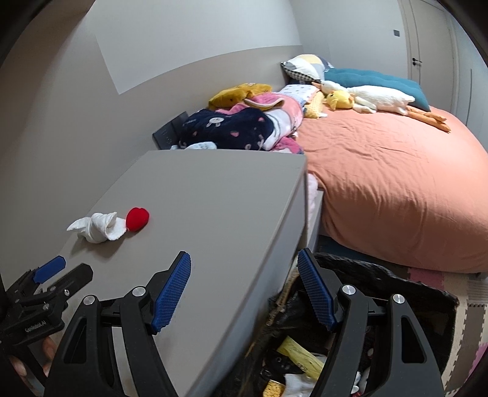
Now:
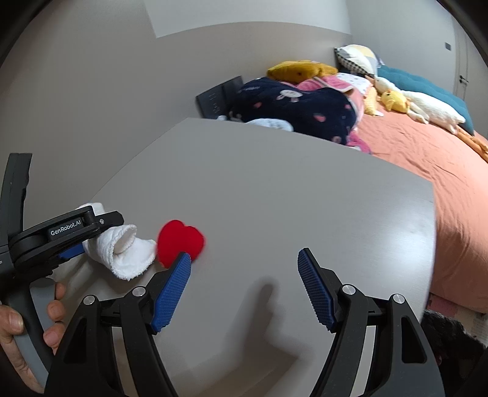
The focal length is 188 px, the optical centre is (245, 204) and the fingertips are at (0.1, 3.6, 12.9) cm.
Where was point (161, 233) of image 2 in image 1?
[128, 213]
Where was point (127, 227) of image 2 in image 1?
[112, 215]
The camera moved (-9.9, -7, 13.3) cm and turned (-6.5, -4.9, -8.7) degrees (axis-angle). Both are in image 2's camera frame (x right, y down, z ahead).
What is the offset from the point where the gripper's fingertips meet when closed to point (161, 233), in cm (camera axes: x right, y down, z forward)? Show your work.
Same point in image 1: (128, 213)
Lens distortion: too large to triangulate
Estimated depth ~ 16.0 cm
Right of the camera ~ -7.8 cm
Down from the camera ~ 2.7 cm
Offset = (right, down, depth) - fingertips = (-7.8, 2.7, 16.0) - (0.1, 3.6, 12.9) = (-7.9, -0.9, 3.1) cm
Would closing now pinch that exact spot? no
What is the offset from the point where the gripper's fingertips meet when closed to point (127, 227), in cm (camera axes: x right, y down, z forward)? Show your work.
Same point in image 1: (112, 215)
Lens distortion: too large to triangulate
Estimated depth ~ 14.6 cm
Right of the camera ~ -10.8 cm
Down from the camera ~ 2.1 cm
Offset = (right, down, depth) - fingertips = (-10.8, 2.1, 14.6) - (0.1, 3.6, 12.9) = (-10.9, -1.5, 1.7) cm
Would closing now pinch that exact spot? no
